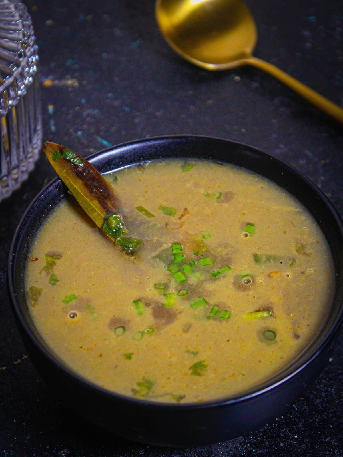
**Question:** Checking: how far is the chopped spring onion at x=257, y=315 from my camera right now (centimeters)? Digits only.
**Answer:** 39.4

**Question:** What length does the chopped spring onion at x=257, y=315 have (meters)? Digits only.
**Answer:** 0.012

